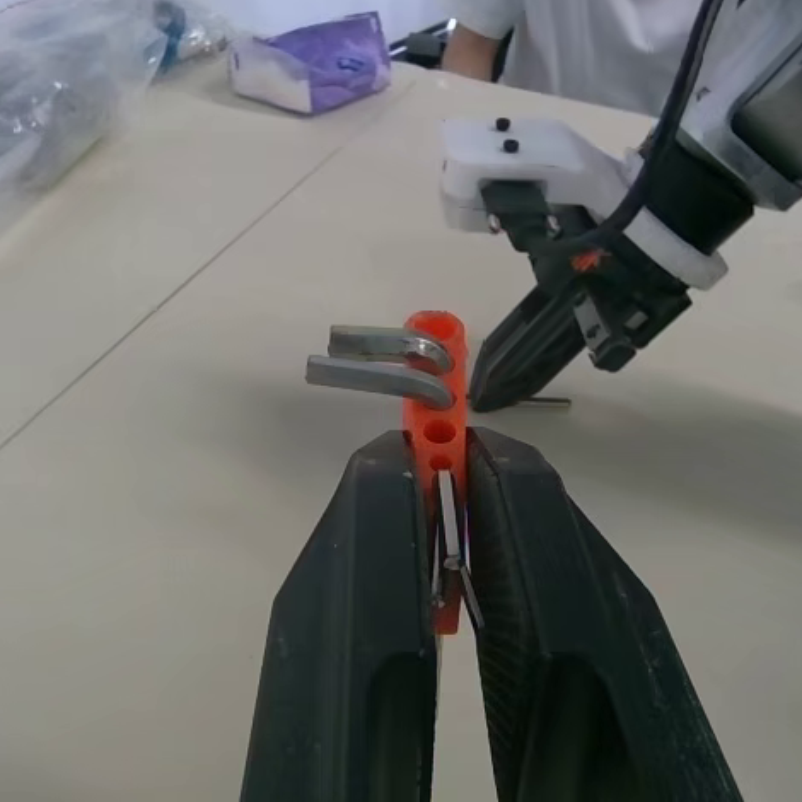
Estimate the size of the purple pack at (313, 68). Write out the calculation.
True span ≈ 13.6 cm
Opposite edges: (232, 86), (387, 53)
Span in pixels = √((387 − 232)² + (86 − 53)²) = 158 px
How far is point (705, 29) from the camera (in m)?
0.210
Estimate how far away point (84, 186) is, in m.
0.422
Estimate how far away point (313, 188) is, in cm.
44.7
